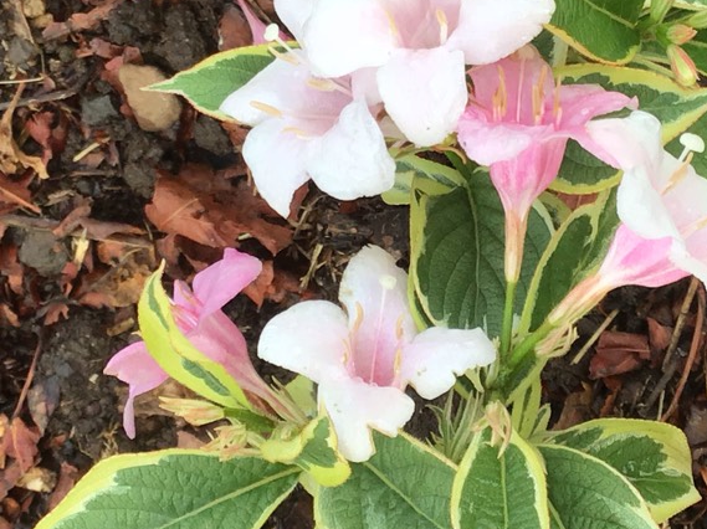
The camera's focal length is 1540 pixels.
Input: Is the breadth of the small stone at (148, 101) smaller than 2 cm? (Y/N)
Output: Y
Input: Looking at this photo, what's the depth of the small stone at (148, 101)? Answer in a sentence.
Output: From the viewpoint of this photo, the small stone at (148, 101) is 29.5 cm away.
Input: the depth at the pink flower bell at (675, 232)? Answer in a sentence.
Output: The estimated depth of the pink flower bell at (675, 232) from the camera is 19.1 cm.
